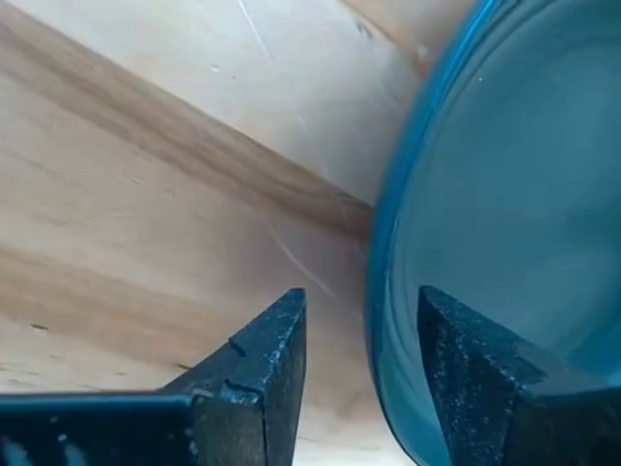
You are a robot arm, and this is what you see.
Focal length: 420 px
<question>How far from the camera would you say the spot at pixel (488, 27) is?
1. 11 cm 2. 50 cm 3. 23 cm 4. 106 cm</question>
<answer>1</answer>
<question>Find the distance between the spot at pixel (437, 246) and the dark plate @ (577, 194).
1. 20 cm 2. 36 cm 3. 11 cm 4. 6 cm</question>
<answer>4</answer>
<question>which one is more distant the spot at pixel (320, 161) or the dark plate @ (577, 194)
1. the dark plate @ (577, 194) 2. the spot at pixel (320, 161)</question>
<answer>1</answer>
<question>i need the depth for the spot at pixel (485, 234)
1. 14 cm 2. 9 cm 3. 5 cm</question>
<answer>1</answer>
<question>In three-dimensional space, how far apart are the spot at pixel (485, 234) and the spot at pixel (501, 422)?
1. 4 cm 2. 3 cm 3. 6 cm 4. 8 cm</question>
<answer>4</answer>
